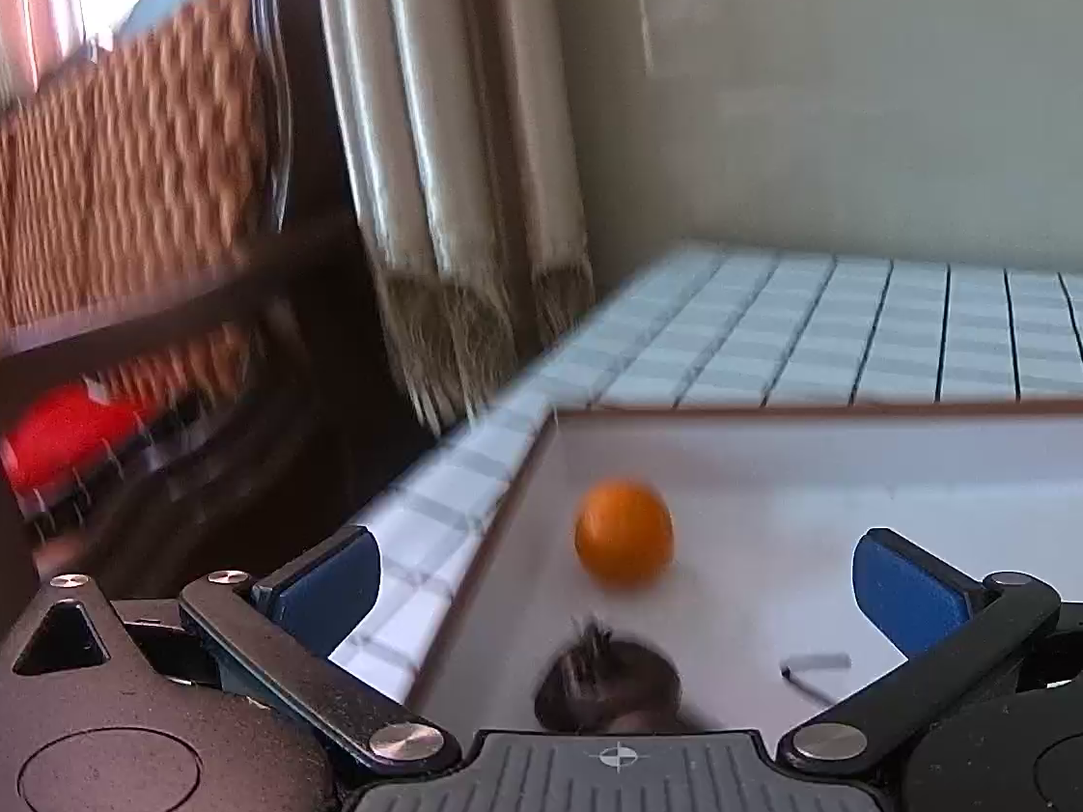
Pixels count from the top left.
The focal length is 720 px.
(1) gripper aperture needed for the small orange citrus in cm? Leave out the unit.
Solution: 3.7
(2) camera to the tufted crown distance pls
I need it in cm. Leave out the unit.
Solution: 19.5
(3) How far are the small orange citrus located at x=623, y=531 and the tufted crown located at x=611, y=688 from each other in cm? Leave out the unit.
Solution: 6.7
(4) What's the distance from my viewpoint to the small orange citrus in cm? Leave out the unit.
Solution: 25.2
